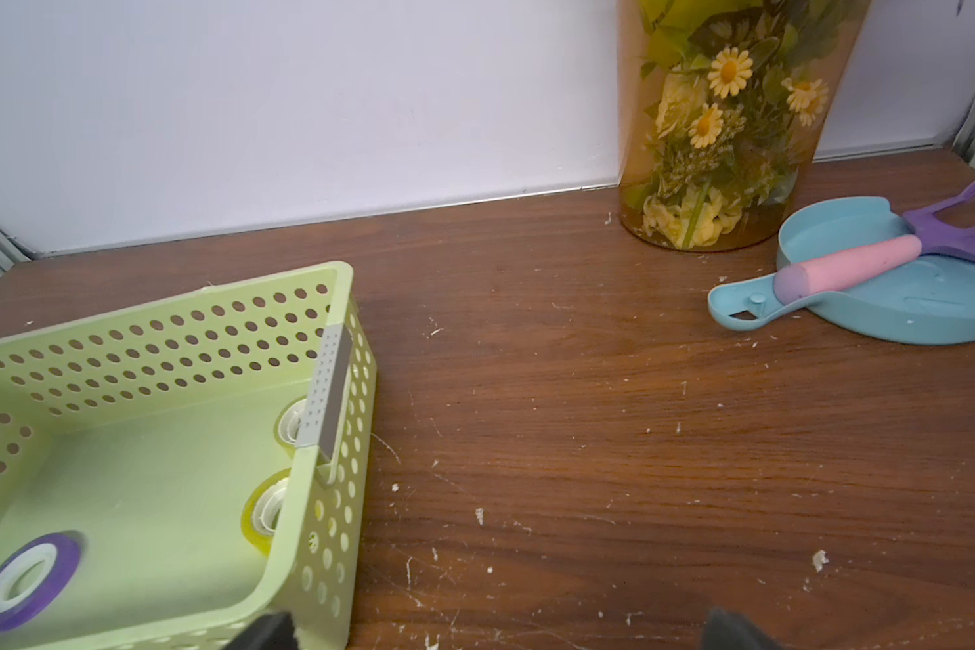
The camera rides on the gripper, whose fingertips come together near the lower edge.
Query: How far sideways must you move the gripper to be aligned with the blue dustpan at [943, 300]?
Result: 296 mm to the right.
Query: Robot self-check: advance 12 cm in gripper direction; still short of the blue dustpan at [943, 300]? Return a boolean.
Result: true
